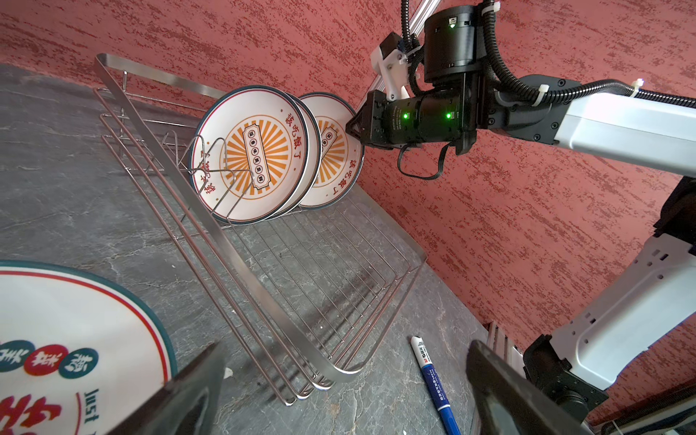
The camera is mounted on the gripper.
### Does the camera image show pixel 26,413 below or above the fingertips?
below

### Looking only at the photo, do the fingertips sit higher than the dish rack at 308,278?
no

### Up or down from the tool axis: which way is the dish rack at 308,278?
down

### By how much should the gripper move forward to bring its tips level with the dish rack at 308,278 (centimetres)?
23.7 cm

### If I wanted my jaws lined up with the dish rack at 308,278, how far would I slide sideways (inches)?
left by 2.1 in

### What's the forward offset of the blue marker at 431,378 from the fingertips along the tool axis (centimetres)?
15.9 cm

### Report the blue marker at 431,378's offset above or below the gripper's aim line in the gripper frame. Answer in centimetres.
down by 27.4 cm

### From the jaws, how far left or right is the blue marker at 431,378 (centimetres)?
right by 13.0 cm

